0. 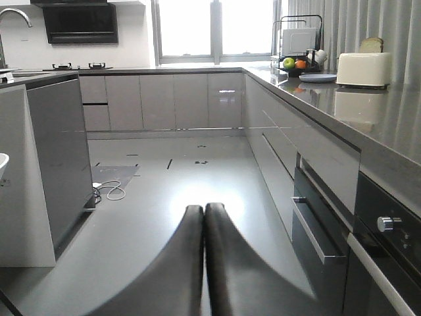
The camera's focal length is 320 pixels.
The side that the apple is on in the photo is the right.
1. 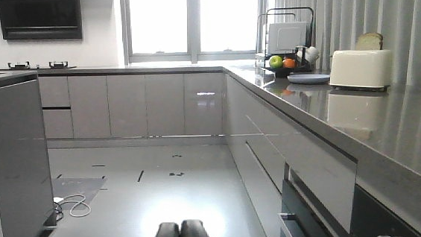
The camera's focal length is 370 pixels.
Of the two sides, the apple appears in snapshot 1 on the right.
